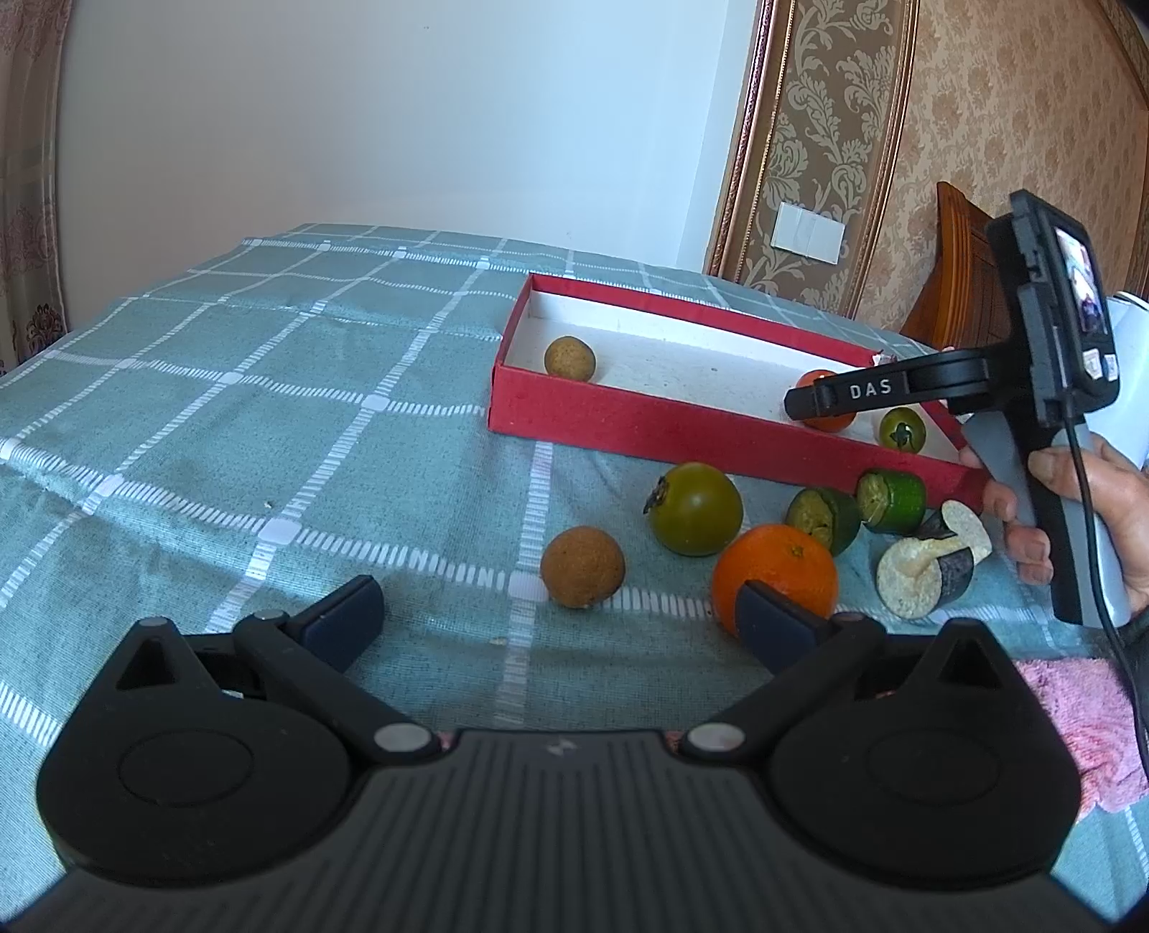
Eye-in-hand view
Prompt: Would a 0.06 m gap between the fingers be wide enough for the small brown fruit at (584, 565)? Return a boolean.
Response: true

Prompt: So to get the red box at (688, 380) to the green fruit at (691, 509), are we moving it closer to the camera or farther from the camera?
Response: closer

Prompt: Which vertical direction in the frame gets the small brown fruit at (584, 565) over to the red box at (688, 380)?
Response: up

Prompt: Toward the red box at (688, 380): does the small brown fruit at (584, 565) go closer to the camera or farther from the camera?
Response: farther

